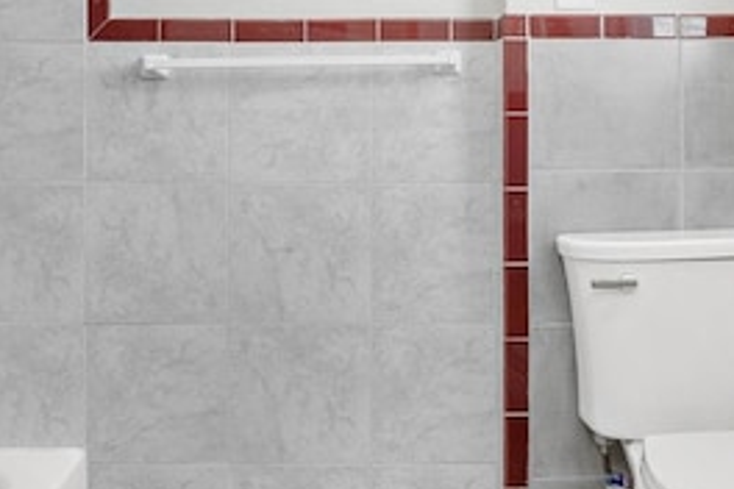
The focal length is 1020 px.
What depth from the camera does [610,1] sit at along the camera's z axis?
205cm

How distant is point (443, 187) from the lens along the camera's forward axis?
2110 mm

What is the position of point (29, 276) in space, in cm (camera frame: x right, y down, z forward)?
(-69, 6, 208)

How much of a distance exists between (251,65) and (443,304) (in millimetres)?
630

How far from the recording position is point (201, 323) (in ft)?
6.93

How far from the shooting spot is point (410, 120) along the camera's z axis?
2091 millimetres

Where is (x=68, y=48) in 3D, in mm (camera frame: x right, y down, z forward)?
(-615, -403, 2035)

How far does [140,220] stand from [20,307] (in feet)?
0.98

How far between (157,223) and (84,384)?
0.36m

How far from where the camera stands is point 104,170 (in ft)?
6.76

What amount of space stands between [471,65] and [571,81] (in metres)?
0.21

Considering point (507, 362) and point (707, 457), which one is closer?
point (707, 457)

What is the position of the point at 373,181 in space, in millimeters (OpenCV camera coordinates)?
(13, -132, 2101)

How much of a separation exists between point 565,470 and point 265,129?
3.00 feet

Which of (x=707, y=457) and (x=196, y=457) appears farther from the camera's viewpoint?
(x=196, y=457)

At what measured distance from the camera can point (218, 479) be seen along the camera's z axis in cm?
215

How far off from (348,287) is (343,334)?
98mm

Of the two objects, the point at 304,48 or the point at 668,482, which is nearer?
the point at 668,482

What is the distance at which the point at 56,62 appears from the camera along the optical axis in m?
2.04

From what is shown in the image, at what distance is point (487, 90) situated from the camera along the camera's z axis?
6.89ft

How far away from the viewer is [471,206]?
6.95 ft
